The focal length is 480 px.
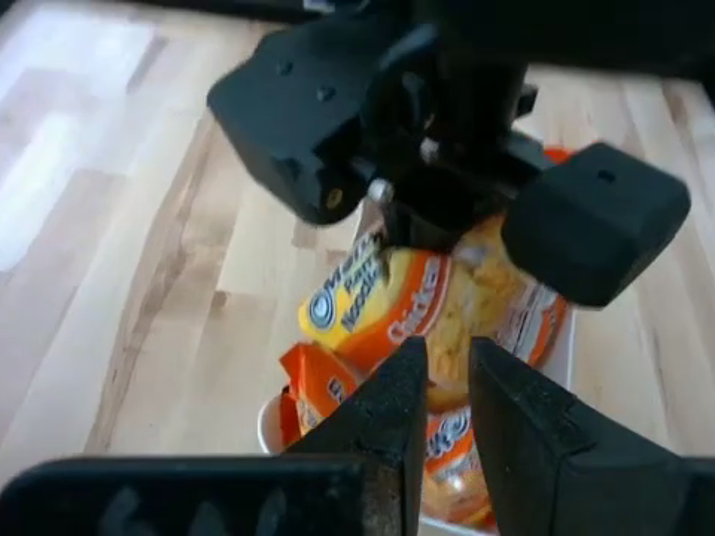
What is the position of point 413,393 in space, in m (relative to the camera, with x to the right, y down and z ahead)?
(0.009, 0.020, 0.075)

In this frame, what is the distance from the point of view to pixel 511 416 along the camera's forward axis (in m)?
0.07

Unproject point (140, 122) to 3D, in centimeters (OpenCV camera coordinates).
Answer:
(-18.3, -12.3, 42.9)

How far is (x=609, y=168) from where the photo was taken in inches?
5.78

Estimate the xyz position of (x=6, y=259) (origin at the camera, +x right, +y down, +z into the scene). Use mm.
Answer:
(-237, -5, 349)

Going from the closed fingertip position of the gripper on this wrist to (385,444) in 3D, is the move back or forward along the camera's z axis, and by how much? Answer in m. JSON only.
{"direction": "back", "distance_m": 0.048}

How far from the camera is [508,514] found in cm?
7.6

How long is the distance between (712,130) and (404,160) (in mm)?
487

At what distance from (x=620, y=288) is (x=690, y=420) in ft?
0.78

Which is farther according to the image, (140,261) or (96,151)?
(96,151)

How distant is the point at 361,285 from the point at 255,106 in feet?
0.37

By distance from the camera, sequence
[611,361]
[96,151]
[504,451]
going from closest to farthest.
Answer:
[504,451] → [611,361] → [96,151]

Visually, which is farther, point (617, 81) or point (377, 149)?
point (617, 81)

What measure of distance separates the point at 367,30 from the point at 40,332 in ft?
0.95

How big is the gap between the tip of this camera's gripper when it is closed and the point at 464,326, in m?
0.10

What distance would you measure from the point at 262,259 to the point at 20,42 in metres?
0.34

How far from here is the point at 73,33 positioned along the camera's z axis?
491mm

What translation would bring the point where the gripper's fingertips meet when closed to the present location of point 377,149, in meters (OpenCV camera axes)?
(-0.015, -0.053, 0.026)

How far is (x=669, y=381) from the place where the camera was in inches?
12.27

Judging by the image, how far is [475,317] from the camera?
209mm

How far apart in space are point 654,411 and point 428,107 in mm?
276

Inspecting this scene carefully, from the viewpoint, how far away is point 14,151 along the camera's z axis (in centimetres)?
40.5

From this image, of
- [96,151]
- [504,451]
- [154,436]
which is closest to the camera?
[504,451]

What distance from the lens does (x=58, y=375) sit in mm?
306

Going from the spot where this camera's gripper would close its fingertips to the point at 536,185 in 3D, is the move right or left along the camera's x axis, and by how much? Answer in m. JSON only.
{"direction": "right", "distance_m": 0.034}

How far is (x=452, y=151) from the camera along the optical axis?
168 mm

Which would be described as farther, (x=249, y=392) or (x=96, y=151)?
(x=96, y=151)
